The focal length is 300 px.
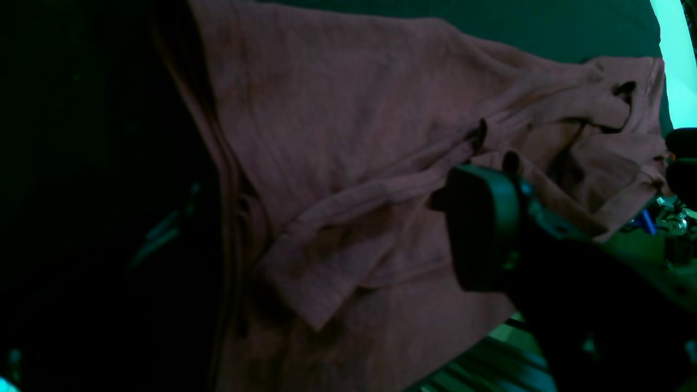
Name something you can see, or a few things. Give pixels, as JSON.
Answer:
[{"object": "T-shirt", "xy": [338, 135]}]

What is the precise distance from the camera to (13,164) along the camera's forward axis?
9.3cm
